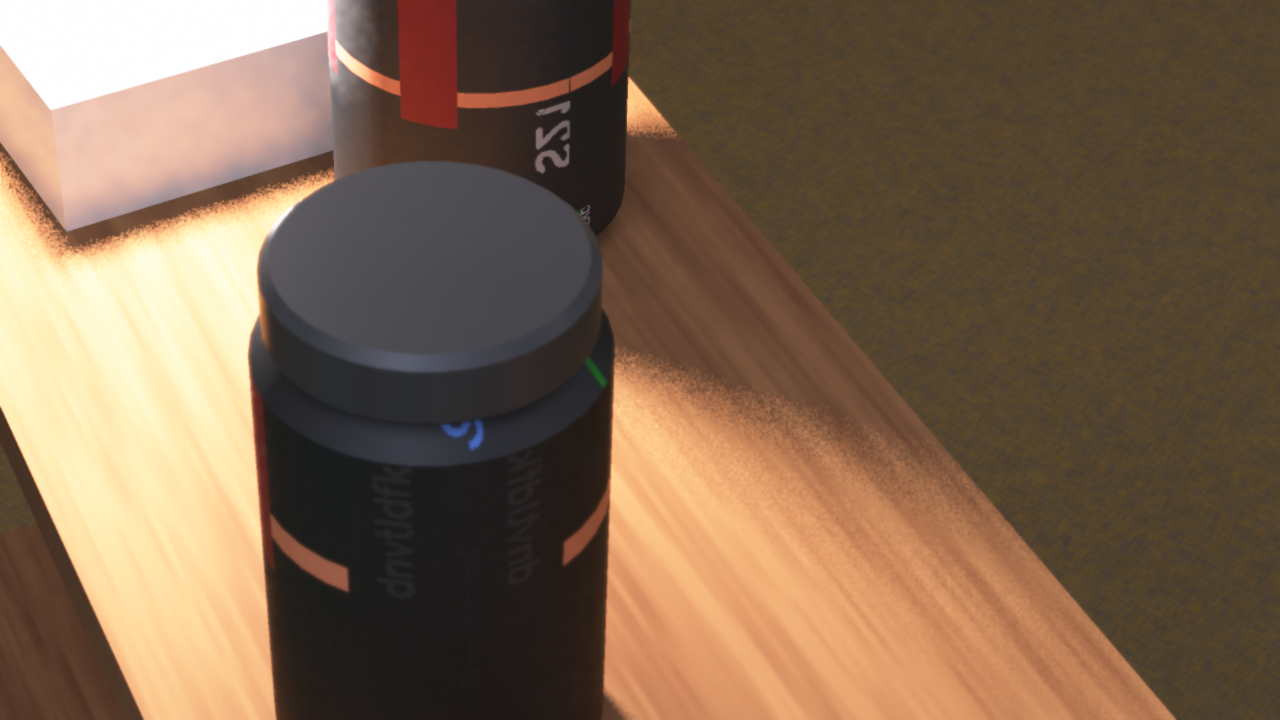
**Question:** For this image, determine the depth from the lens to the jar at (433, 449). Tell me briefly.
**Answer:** Roughly 44.5 cm.

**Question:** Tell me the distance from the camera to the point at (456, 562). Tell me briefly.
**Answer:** Looks like 45.9 cm.

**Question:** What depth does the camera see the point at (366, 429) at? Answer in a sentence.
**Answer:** It's roughly 44.6 cm from the lens.

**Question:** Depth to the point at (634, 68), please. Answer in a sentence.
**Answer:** I'd estimate 289.0 cm.

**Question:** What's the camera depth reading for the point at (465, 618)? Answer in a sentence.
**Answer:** That's 46.8 cm.

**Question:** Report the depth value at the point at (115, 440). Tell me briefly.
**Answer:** Close to 59.1 cm.

